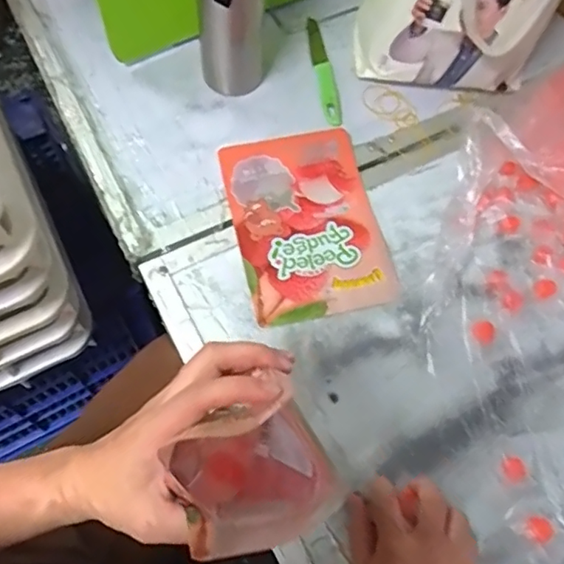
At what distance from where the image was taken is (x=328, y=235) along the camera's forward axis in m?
0.617

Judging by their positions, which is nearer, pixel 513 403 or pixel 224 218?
pixel 513 403

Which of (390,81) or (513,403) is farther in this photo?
(390,81)

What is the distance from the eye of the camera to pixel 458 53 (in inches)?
25.21

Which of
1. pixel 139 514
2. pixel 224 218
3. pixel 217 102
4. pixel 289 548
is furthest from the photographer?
pixel 217 102

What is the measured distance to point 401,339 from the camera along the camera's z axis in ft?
1.858

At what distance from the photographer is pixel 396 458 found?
0.517m

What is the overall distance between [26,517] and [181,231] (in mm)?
337

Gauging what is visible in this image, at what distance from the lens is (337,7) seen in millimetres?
776

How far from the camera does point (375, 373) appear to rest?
55.1 cm

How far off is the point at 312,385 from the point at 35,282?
29.8 centimetres

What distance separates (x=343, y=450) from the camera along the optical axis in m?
0.515

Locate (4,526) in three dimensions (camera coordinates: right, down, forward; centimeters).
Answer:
(-17.3, 15.2, 34.6)

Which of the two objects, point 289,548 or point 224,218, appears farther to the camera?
point 224,218

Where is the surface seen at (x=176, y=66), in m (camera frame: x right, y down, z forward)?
(-0.137, -0.280, 0.724)

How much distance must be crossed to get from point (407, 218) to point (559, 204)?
0.168 meters

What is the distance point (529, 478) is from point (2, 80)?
151.0 centimetres

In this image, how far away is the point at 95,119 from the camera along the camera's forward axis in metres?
0.674

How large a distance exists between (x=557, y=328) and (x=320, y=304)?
247mm

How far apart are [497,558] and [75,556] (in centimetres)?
35.9

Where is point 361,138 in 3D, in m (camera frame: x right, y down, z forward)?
(0.097, -0.175, 0.677)

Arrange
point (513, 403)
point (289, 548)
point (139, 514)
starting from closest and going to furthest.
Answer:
point (139, 514) < point (289, 548) < point (513, 403)

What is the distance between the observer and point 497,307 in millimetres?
584
